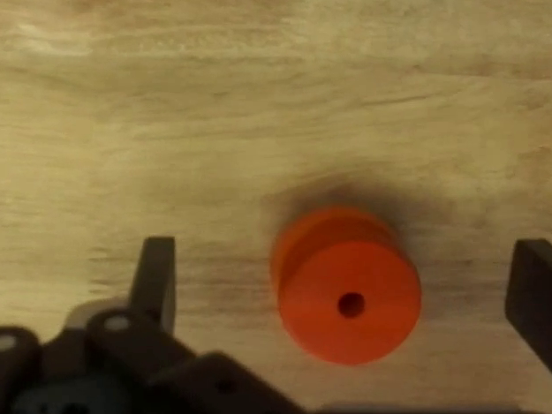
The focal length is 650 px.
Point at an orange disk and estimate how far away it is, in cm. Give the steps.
Pixel: (351, 334)
Opposite edges: (297, 217), (386, 355)
Size in the image = √((386 - 297)² + (355 - 217)²) = 164 px
Real size ≈ 4.2 cm
Depth = focal length × real size / size in the image = 650 × 4.2 / 164 = 16.6 cm
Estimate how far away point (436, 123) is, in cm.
17.2
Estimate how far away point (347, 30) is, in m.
0.17
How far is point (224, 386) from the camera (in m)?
0.09
